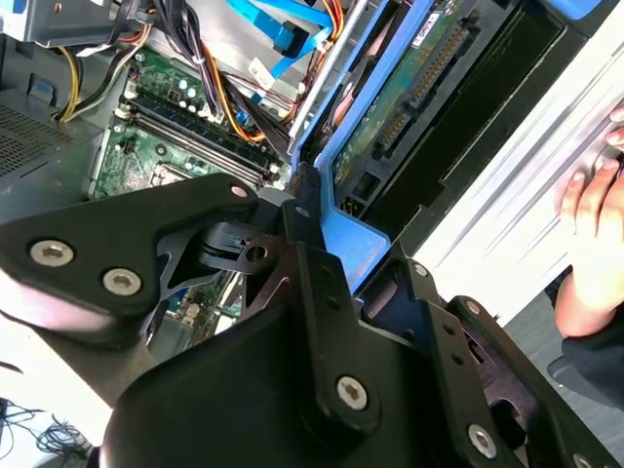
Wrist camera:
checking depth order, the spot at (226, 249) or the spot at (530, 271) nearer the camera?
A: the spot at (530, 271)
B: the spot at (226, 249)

B: the spot at (226, 249)

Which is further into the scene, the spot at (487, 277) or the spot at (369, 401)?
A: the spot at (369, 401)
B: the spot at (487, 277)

B: the spot at (487, 277)

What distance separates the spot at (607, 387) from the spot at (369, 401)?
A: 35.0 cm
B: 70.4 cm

B: 70.4 cm

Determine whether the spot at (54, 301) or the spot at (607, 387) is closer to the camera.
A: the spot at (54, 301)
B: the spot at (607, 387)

A: the spot at (54, 301)

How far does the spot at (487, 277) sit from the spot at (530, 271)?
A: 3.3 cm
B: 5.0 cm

B: 5.0 cm

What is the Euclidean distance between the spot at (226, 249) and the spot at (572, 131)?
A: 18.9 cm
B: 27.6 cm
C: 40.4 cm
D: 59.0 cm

C: 40.4 cm

